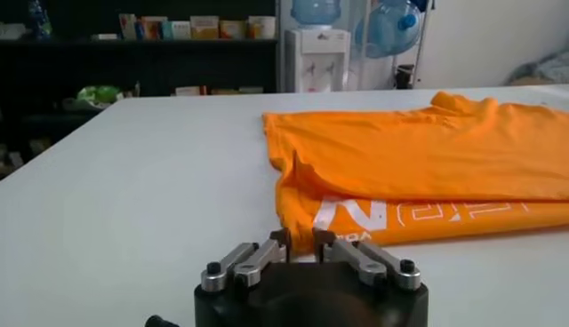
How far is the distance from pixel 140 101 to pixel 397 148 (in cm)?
50.5

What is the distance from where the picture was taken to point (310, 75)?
1567 mm

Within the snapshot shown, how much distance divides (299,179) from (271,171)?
0.048 meters

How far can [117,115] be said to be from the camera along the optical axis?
518 mm

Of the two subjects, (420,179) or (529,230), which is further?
(420,179)

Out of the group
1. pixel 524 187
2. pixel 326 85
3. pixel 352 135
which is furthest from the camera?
pixel 326 85

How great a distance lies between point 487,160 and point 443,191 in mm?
114

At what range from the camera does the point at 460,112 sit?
1.660 feet

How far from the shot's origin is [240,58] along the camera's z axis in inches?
70.37

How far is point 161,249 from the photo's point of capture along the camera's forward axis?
0.735 ft

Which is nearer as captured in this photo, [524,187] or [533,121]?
[524,187]

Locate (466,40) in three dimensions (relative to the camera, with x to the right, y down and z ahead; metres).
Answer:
(1.235, -0.867, 1.994)

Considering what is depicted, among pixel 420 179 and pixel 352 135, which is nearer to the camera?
pixel 420 179

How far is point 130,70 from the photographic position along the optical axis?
1.733 m

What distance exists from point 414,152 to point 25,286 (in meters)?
0.395

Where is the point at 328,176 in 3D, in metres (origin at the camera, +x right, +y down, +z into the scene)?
(0.044, 0.011, 0.309)

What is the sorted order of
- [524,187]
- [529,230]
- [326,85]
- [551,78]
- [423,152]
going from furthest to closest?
[551,78] → [326,85] → [423,152] → [524,187] → [529,230]

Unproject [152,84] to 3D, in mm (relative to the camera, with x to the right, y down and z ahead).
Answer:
(-828, -499, 1785)

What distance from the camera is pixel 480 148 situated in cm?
37.7

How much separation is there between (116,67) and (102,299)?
74.78 inches

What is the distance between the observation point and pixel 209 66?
178.5 centimetres

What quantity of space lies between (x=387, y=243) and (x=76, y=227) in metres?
0.262

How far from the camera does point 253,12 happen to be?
67.02 inches
